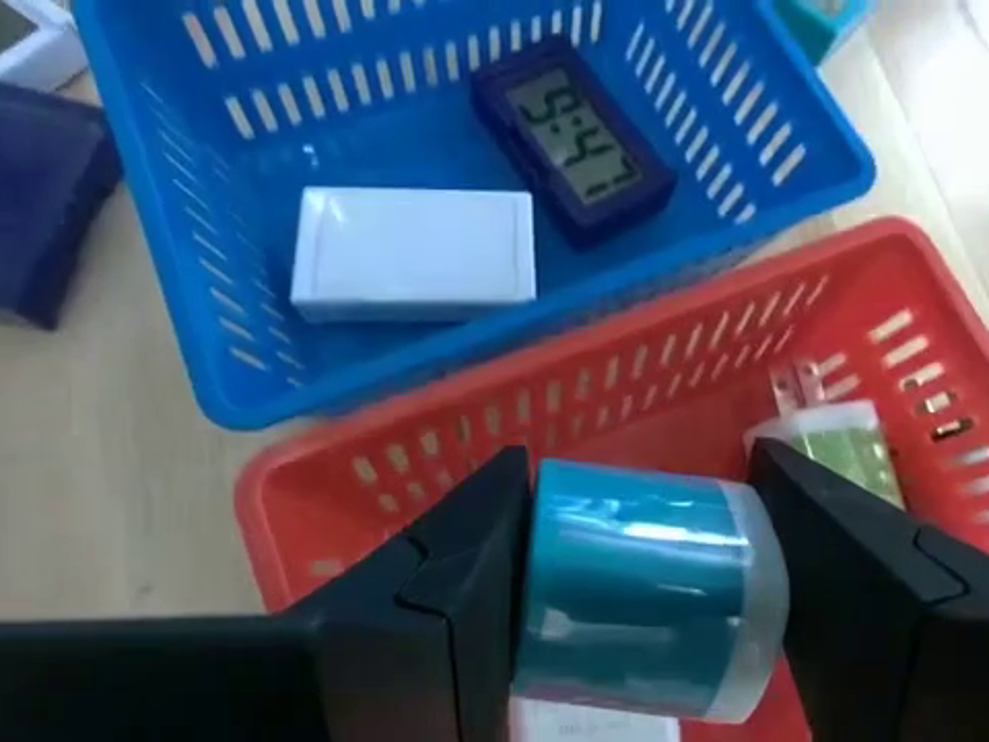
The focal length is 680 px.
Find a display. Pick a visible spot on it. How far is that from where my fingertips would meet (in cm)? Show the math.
Where the fingertips would meet: at (654, 485), depth: about 10.9 cm
Display: at (573, 141), depth: about 20.0 cm
Forward = object depth - fingertip depth = 20.0 - 10.9 = 9.1 cm
Right of the fingertips: about -1.5 cm
Down from the fingertips: about -8.7 cm
Straight-line distance = sqrt(forward^2 + right^2 + down^2) = sqrt(9.1^2 + (-1.5)^2 + (-8.7)^2) = 12.7 cm
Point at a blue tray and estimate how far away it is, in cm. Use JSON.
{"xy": [242, 328], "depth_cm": 14.9}
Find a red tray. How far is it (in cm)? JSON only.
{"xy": [963, 475], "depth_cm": 16.0}
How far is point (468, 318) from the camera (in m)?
0.19
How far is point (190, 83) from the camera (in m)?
0.17
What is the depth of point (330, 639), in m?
0.04
